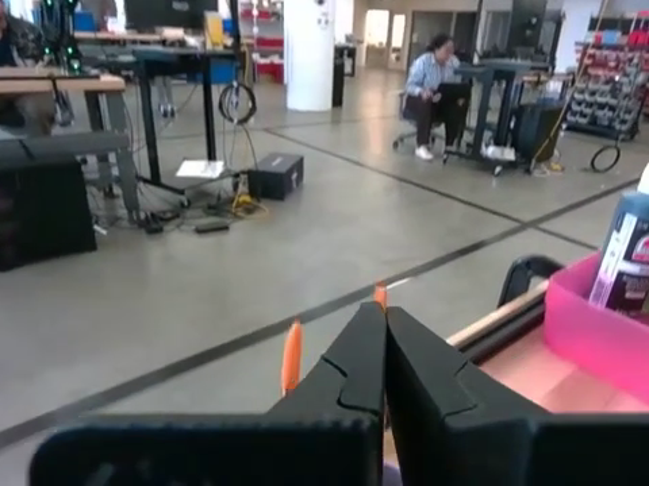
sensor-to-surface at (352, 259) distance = 8ft
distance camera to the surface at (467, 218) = 10ft
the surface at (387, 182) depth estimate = 12ft
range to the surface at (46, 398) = 5ft
